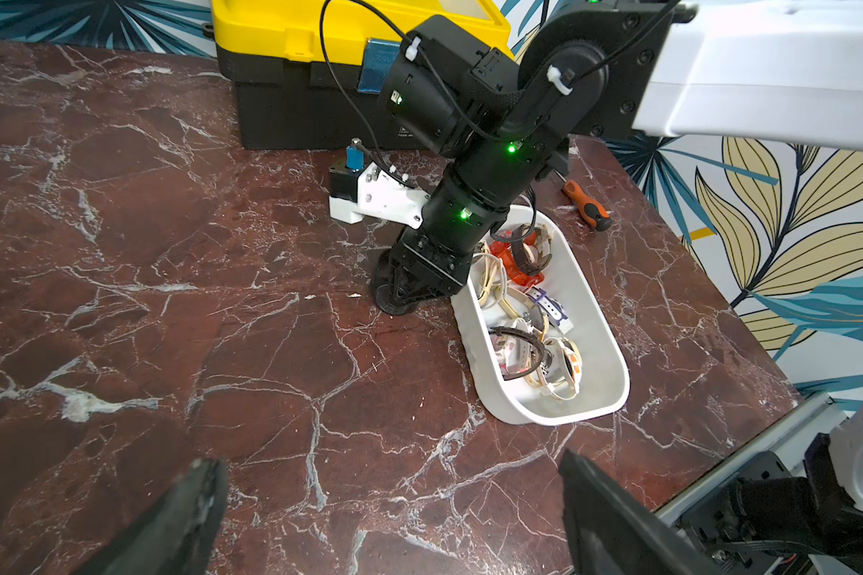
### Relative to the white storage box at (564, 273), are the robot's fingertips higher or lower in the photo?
lower

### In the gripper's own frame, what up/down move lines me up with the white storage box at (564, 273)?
down: 11.2cm

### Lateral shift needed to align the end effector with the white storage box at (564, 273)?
right: 22.0cm

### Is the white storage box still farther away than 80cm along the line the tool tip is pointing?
no

